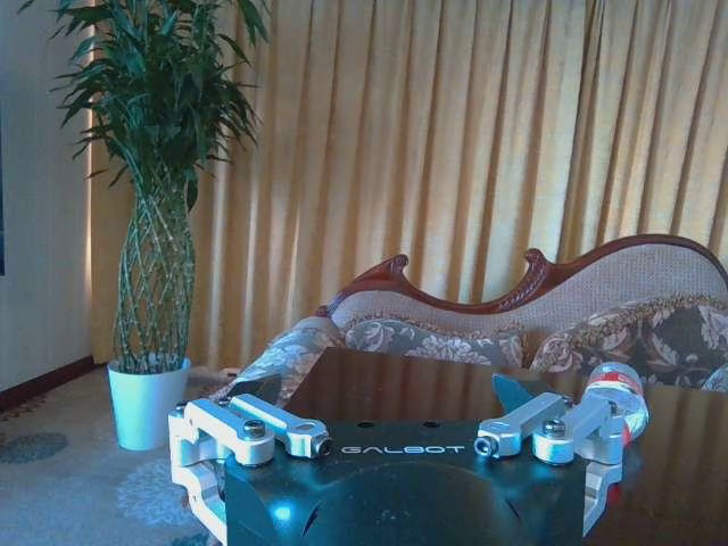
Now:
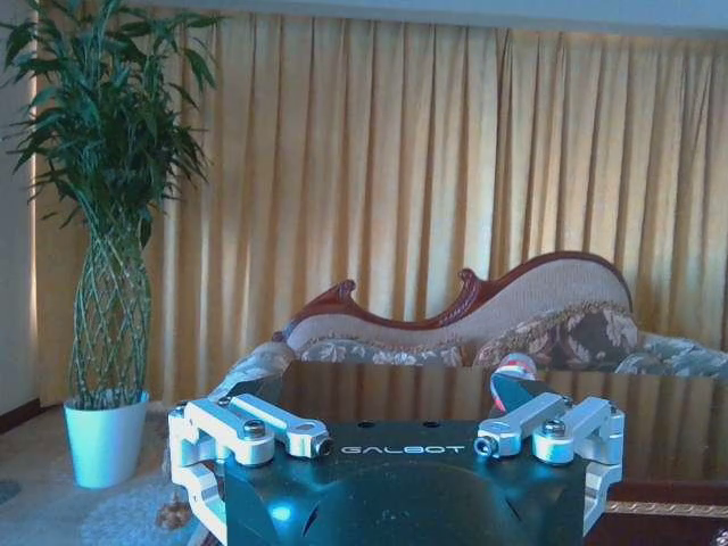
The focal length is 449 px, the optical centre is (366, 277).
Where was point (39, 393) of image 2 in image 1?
[92, 350]
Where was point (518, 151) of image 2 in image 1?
[602, 118]
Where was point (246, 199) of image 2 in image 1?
[297, 164]
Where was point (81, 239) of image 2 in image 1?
[130, 199]
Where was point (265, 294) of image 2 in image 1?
[313, 265]
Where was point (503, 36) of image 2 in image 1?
out of view
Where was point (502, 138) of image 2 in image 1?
[584, 102]
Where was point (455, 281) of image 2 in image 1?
[519, 262]
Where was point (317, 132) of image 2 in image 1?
[376, 93]
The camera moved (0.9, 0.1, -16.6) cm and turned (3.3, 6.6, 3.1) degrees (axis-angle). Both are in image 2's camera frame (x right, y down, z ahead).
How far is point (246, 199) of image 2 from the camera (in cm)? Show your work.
Same point in image 1: (297, 164)
Lens distortion: small
Without the rotation = (297, 164) rotated by (-3.3, -6.6, -3.1) degrees = (239, 194)
Parallax in x = 239 - 246 = -7 px, too small to triangulate
Depth by eye ≈ 259.2 cm
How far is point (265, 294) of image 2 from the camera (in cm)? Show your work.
Same point in image 1: (313, 265)
Lens distortion: small
Without the rotation = (313, 265) rotated by (-3.3, -6.6, -3.1) degrees = (260, 295)
Parallax in x = 260 - 265 = -5 px, too small to triangulate
Depth by eye ≈ 263.6 cm
